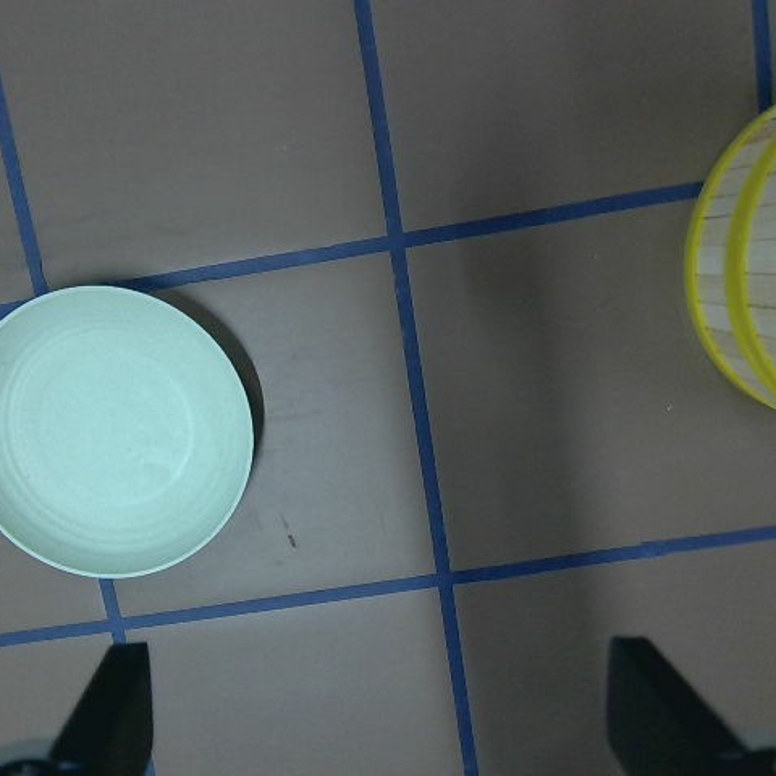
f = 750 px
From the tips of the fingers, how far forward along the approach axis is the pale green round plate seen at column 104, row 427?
Roughly 0.365 m.
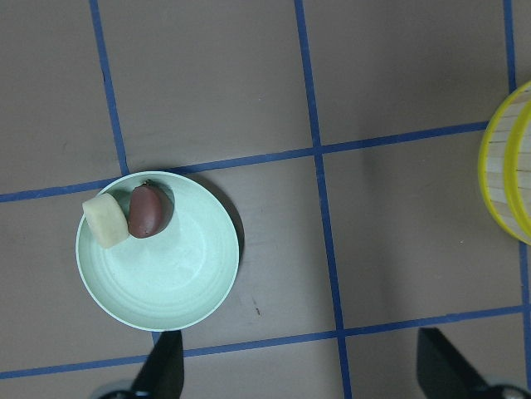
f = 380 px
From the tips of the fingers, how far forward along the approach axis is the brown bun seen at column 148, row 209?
Roughly 0.292 m.
